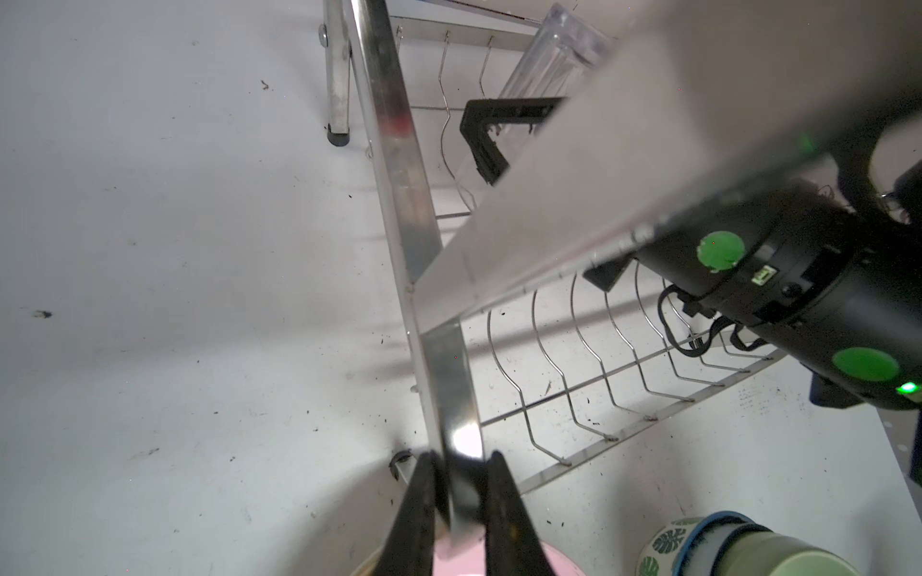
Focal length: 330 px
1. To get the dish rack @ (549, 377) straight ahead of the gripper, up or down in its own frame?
Move the gripper down.
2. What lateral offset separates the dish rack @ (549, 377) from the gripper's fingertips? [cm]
Maybe 7.4 cm right.
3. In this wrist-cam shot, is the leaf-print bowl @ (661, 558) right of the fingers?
yes
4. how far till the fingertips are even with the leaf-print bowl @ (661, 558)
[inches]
2.1 in ahead.
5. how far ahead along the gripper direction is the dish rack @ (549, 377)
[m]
Something like 0.138 m.
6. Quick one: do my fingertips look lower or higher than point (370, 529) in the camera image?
The fingertips are higher in the camera image.
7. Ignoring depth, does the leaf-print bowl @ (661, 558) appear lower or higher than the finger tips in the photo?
In the photo, the leaf-print bowl @ (661, 558) appears lower than the finger tips.
